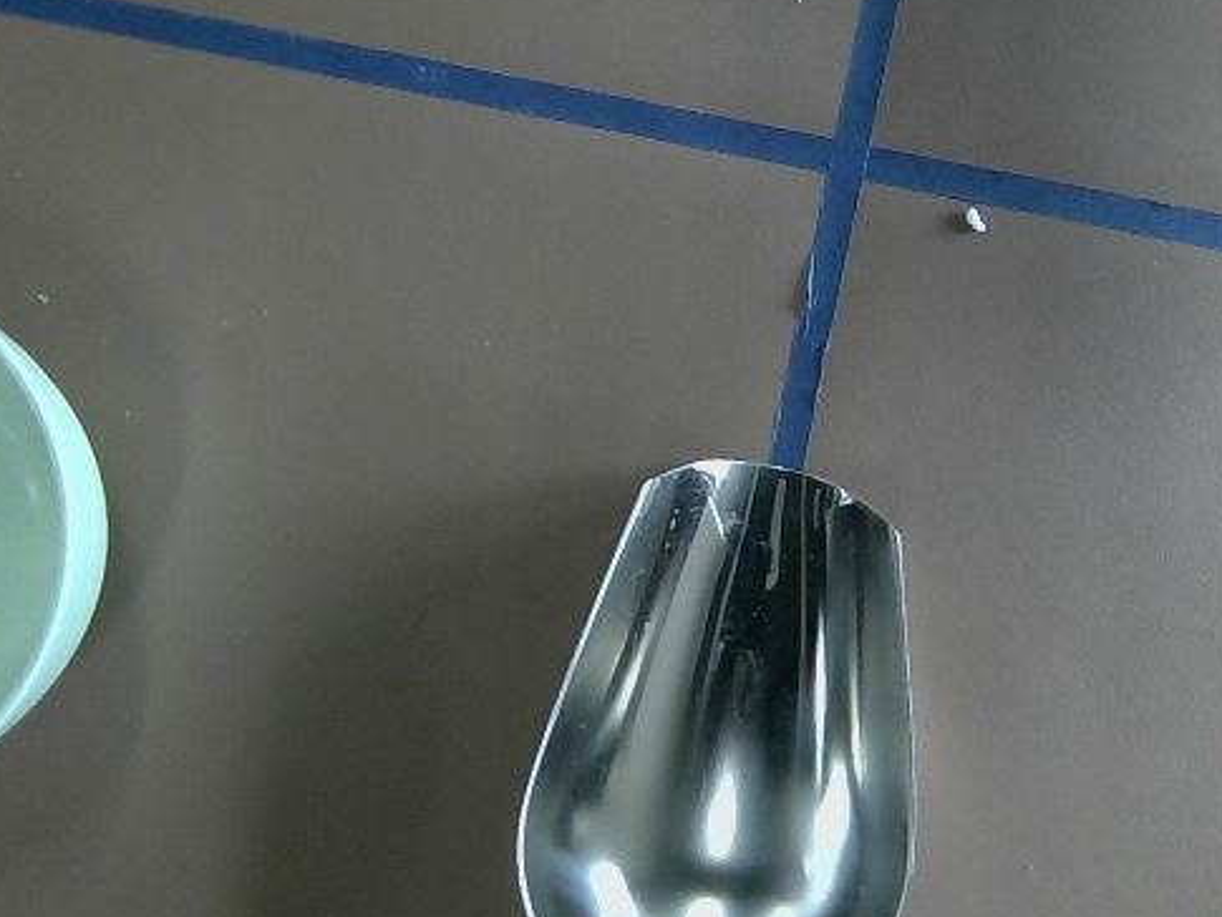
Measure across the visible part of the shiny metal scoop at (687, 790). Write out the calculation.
True size: about 10.0 cm
Edge pixels: (542, 742), (913, 865)
Size in the image = sqrt((913 - 542)^2 + (865 - 742)^2) = 391 px
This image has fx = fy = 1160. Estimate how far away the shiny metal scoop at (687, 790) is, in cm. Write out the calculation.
Depth = focal length * true size / size in the image = 1160 * 10.0 / 391 = 29.7 cm
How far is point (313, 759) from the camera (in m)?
0.324
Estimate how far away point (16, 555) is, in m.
0.322
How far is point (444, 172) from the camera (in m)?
0.327
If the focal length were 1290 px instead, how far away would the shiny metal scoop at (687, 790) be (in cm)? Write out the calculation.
Depth = focal length * true size / size in the image = 1290 * 10.0 / 391 = 33.0 cm
